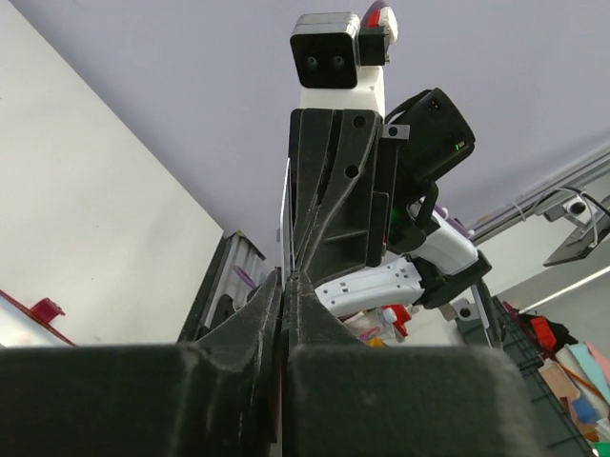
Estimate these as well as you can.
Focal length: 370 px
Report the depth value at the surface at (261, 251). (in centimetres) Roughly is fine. Approximately 84 cm.
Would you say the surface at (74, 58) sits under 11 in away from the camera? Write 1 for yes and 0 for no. 0
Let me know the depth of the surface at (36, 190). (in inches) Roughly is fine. Approximately 17 in.
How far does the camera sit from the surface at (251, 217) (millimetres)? Looks like 794 mm.
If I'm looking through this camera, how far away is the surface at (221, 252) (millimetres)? The camera is 722 mm from the surface at (221, 252).
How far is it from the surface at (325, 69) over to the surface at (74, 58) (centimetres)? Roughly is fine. roughly 60 cm
